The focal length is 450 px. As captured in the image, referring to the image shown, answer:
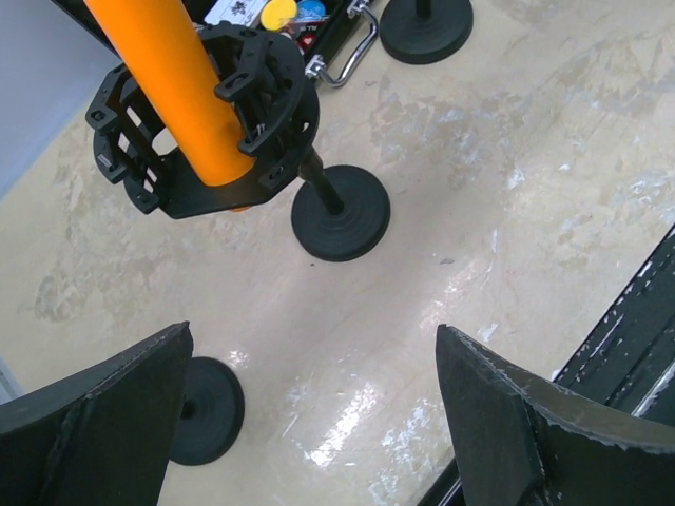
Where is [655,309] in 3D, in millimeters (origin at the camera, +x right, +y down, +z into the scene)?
(280, 50, 394)

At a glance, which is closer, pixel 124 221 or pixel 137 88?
pixel 137 88

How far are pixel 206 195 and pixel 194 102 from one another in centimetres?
4.6

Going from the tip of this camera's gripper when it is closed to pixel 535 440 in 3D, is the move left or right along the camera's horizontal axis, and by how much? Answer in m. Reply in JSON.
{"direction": "right", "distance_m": 0.042}

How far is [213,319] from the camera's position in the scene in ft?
1.670

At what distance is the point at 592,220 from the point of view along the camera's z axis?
433 mm

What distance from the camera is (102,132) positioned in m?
0.192

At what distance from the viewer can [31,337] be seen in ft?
1.870

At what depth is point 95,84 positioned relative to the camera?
0.675 m

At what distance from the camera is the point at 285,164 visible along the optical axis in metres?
0.204

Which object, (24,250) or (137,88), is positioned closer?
(137,88)

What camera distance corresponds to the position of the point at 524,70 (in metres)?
0.495

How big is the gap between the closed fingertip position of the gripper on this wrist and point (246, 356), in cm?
36.0

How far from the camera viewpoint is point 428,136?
19.81 inches

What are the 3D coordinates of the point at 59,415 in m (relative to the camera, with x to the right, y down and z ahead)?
(-0.047, 0.027, 0.075)

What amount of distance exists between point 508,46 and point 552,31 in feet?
0.157

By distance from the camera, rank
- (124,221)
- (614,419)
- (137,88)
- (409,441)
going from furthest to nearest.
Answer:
(124,221)
(409,441)
(137,88)
(614,419)

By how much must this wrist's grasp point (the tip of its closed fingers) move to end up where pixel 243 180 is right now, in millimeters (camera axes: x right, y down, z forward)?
(-38, -61, 73)

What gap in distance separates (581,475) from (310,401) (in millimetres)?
414

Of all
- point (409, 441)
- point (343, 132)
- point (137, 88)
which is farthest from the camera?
point (343, 132)

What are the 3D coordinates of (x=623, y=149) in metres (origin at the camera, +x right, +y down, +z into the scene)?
(0.282, -0.102, 0.444)

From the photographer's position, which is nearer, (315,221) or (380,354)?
(380,354)

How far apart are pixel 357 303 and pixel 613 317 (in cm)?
23.7

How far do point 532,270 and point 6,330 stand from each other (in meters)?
0.642

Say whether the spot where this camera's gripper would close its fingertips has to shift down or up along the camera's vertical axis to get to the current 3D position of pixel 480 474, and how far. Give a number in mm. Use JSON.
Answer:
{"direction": "down", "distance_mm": 26}

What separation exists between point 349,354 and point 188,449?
0.193 m

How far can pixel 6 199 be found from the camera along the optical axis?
651 millimetres
